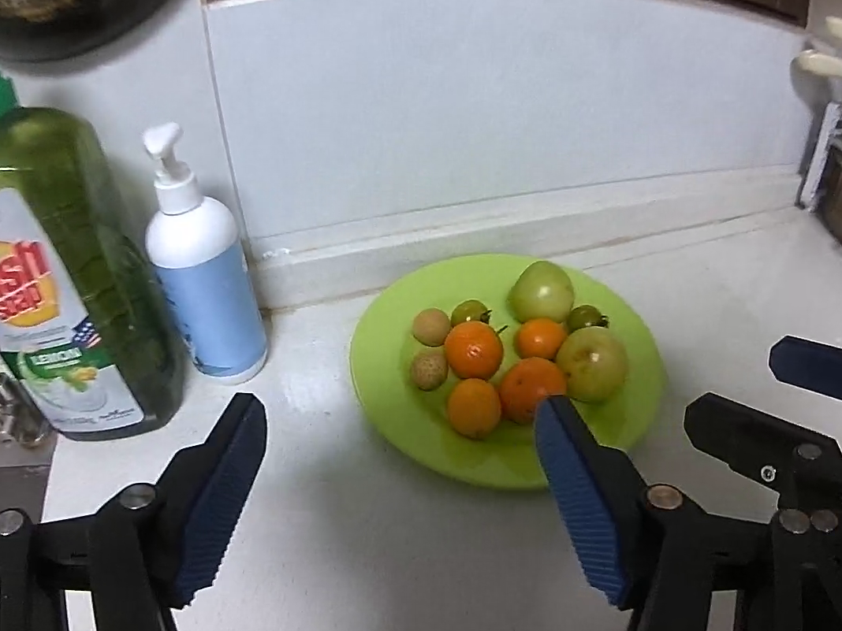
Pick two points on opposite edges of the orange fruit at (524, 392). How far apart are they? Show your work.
Physical size ≈ 4.2 cm
Edge pixels: (504, 410), (556, 365)
Size in the image = sqrt((556 - 504)^2 + (410 - 365)^2) = 69 px
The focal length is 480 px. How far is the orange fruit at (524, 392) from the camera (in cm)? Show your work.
Depth = focal length * physical size / size in the image = 480 * 4.2 / 69 = 29.2 cm
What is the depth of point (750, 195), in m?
0.49
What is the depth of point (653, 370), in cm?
30.0
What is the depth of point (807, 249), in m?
0.45
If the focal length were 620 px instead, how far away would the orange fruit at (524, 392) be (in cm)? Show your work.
Depth = focal length * physical size / size in the image = 620 * 4.2 / 69 = 37.7 cm
